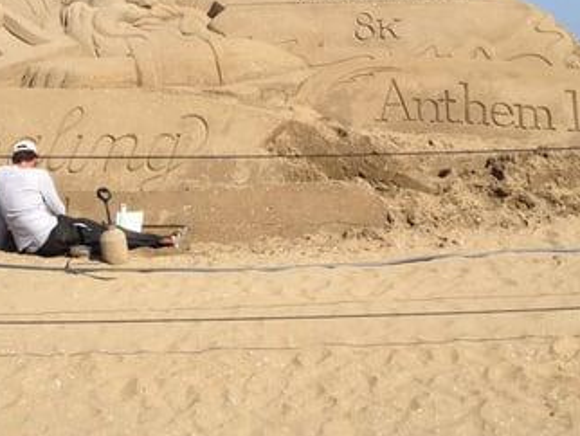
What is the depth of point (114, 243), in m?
4.77
